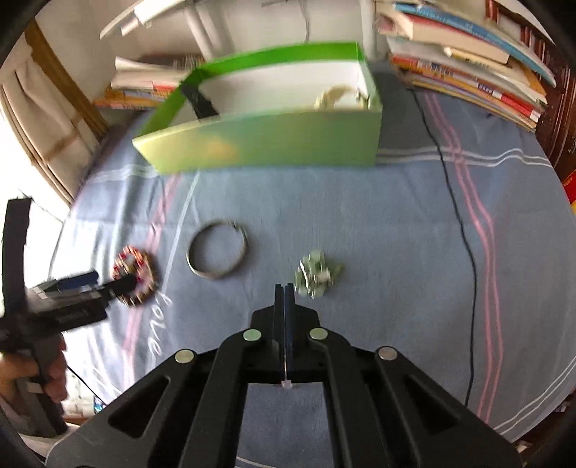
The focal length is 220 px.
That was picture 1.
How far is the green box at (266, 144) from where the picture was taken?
about 20.1 cm
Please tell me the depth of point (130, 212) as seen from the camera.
about 25.8 cm
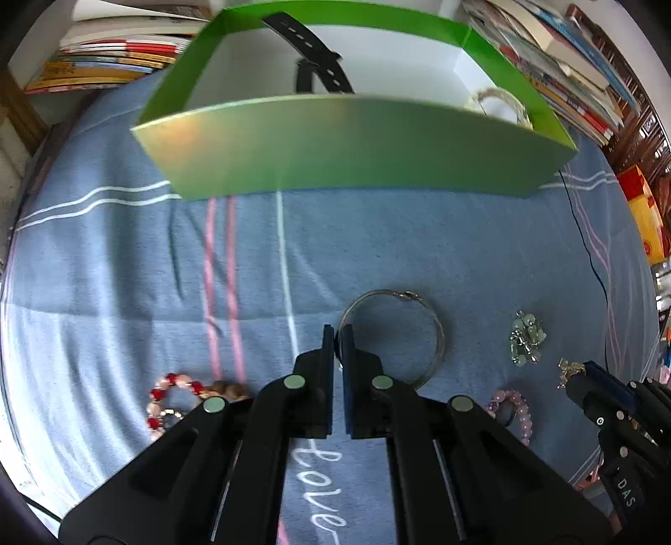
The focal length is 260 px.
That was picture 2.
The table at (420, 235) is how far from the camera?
about 15.5 cm
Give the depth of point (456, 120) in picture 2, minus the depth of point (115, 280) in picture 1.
-5.0 cm
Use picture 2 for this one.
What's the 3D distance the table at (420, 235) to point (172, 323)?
about 15.9 cm
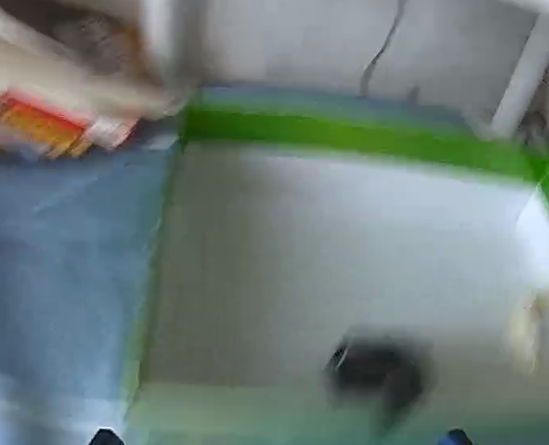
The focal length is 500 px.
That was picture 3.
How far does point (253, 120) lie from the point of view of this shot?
about 32.1 cm
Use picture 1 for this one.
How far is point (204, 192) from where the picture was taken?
about 24.0 cm
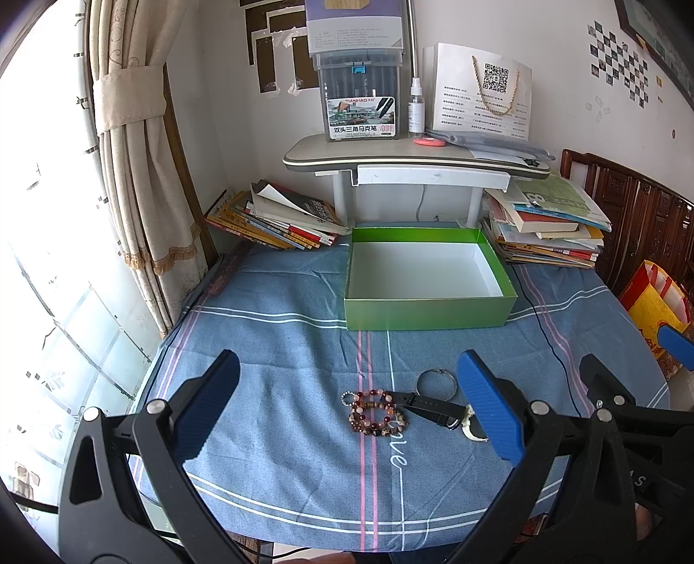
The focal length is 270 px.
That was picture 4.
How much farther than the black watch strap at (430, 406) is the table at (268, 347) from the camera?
about 12.2 cm
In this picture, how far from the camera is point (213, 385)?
about 8.4 cm
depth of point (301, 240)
about 58.8 cm
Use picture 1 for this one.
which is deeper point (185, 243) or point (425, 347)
point (185, 243)
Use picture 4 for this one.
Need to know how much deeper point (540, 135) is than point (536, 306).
about 9.7 cm
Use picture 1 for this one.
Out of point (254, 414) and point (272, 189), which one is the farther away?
point (272, 189)
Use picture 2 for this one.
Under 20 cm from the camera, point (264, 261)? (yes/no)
yes
